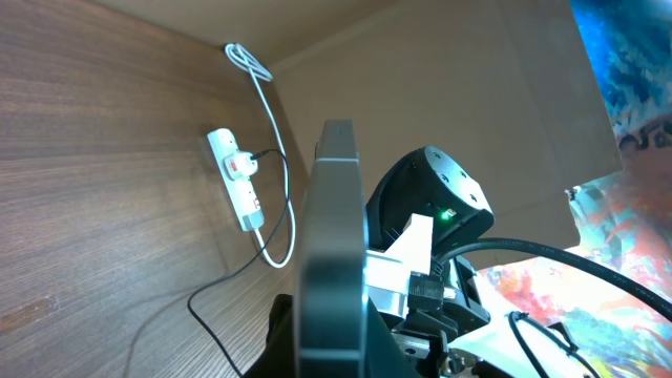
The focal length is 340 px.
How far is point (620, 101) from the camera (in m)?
1.905
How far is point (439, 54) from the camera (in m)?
0.878
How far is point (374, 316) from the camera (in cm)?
7.7
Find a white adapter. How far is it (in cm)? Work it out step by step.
Pixel: (238, 167)
Endpoints: (223, 128), (261, 226)
Apparent size = √((261 - 223)² + (226 - 128)²) = 105 px
Physical size ≈ 20.4 cm
Depth = focal length × physical size / apparent size = 340 × 20.4 / 105 = 66.1 cm
